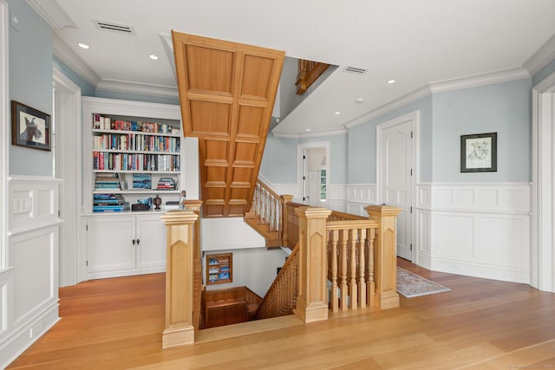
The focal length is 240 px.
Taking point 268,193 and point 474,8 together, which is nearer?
point 474,8

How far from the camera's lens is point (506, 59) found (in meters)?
2.74

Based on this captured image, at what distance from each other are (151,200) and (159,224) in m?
0.47

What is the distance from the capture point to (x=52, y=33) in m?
2.23

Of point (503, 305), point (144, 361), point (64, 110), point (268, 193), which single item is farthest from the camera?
point (268, 193)

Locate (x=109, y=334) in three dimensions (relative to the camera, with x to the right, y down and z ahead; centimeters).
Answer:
(-136, 121, 196)

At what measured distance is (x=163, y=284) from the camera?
301 centimetres

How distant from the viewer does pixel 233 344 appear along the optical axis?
70.0 inches

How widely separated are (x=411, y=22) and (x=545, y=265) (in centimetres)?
307

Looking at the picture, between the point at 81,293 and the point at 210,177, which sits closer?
the point at 81,293

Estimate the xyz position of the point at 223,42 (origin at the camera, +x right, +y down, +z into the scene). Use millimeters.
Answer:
(-541, -1430, 2420)

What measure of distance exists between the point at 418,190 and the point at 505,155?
1.07 meters

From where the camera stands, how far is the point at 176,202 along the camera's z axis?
3420 mm

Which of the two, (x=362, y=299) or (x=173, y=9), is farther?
(x=362, y=299)

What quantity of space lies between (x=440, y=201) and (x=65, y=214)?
493 centimetres

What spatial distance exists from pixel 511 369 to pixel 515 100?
3.07 m

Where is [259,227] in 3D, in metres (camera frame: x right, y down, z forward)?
(-0.34, 0.82, 4.70)

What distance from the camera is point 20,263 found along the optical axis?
177 cm

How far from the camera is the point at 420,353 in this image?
1.70 meters

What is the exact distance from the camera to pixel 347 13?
6.53ft

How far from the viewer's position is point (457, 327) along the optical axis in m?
2.03

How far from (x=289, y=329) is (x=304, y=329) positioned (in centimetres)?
13

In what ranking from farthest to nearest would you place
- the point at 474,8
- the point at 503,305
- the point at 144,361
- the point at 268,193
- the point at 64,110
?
the point at 268,193 > the point at 64,110 > the point at 503,305 > the point at 474,8 > the point at 144,361
